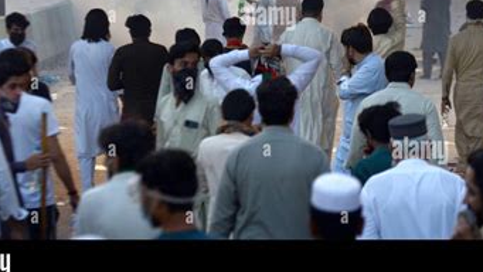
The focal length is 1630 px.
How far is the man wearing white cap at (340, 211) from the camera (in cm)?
590.6
